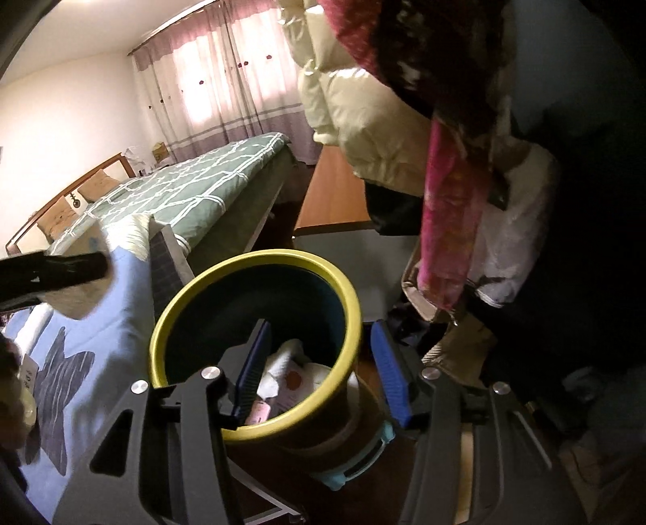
distance from pixel x=207, y=222 to the trash bin located at x=355, y=439 is roughly 85.3 centimetres
In camera coordinates, the blue-covered table located at x=117, y=322 has a depth of 19.4 centimetres.
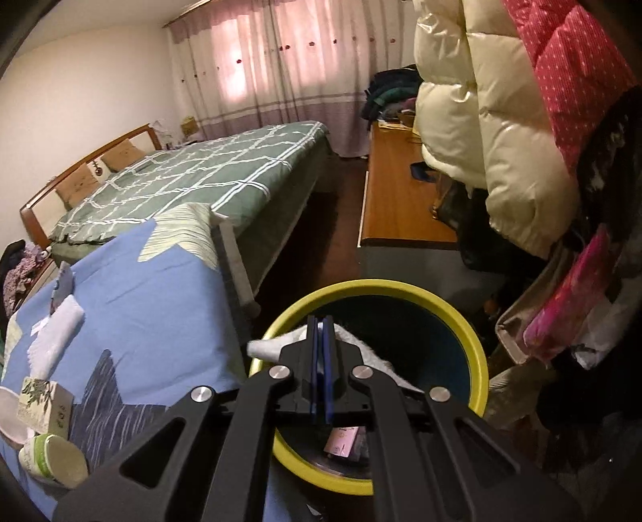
distance from the pink packet located at x=341, y=440 to pixel x=132, y=253 is roughly 42.1 centimetres
In camera coordinates, the bin located at x=470, y=335 has a depth of 21.4 centimetres.
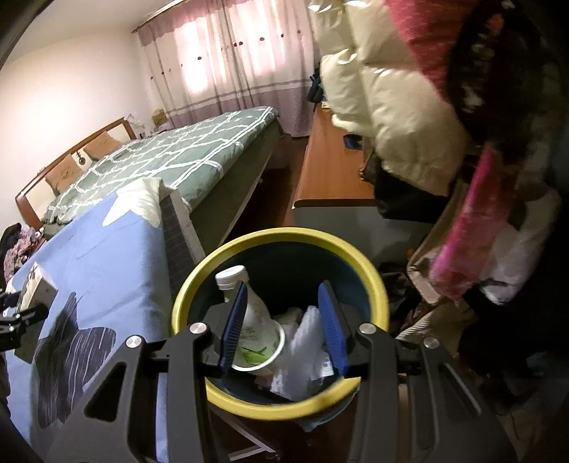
distance from pixel x=337, y=235 to the green label located at x=256, y=355 is roughly 43.2 centimetres
In camera coordinates, the green label located at x=256, y=355 has a depth of 27.3 centimetres.
